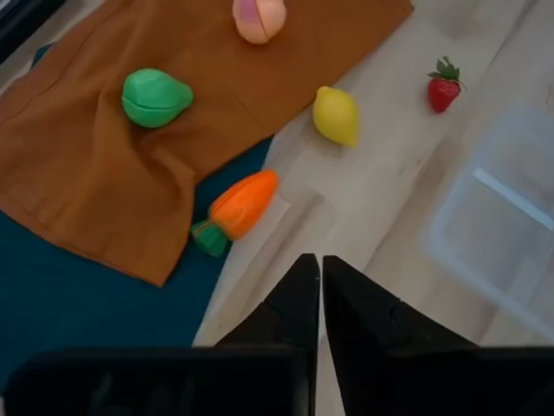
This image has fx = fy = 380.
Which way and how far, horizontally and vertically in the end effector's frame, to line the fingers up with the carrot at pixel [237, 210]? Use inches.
2.1 to the left / 2.0 down
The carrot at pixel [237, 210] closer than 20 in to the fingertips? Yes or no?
Yes.
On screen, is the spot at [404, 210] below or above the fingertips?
Above.
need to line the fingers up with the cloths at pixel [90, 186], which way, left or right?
left
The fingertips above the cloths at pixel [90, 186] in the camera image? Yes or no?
No.
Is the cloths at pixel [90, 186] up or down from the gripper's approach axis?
down
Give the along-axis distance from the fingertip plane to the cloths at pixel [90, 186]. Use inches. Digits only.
8.0
